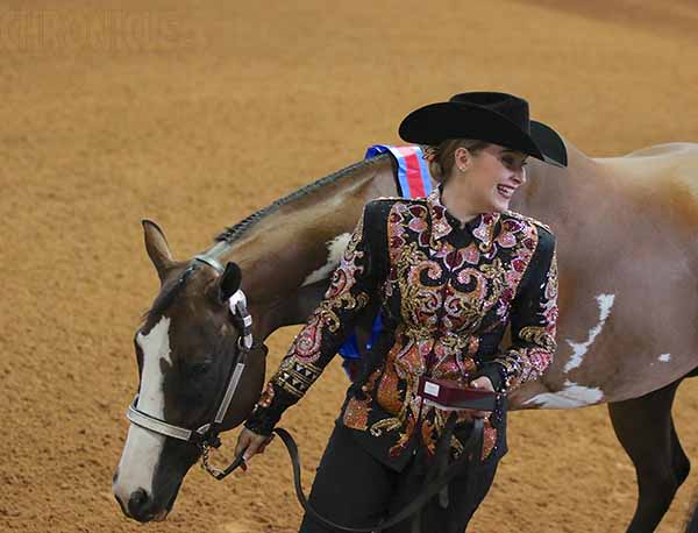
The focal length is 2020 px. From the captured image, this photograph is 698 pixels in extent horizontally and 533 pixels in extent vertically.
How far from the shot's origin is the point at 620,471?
441 inches

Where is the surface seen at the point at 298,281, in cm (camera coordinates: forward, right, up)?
(681, -17, -5)

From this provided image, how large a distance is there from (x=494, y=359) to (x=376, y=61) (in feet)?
78.2

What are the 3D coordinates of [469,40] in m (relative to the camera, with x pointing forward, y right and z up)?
(32.97, 1.96, 3.69)

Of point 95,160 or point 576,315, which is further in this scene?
point 95,160

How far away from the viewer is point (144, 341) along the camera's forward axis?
6066mm

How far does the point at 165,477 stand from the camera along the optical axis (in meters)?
6.30

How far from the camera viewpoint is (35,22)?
28.3m

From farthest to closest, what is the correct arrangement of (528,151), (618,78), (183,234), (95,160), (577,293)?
1. (618,78)
2. (95,160)
3. (183,234)
4. (577,293)
5. (528,151)

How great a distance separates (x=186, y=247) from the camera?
1617 cm

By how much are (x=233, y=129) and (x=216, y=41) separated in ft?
23.8

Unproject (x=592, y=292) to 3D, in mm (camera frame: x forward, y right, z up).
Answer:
(7645, 921, -99)

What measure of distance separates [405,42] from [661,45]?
646 centimetres

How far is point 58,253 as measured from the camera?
15.5 meters

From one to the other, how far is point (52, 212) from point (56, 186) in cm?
121

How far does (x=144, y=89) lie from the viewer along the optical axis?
958 inches

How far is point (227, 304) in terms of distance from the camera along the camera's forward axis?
617 centimetres

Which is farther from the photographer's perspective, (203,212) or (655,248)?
(203,212)

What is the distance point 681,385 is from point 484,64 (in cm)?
1732

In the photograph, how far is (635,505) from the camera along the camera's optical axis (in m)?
10.6

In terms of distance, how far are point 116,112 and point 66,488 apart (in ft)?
43.2

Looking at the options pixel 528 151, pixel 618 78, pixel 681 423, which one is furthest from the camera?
pixel 618 78

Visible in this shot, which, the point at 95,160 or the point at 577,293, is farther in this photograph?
the point at 95,160
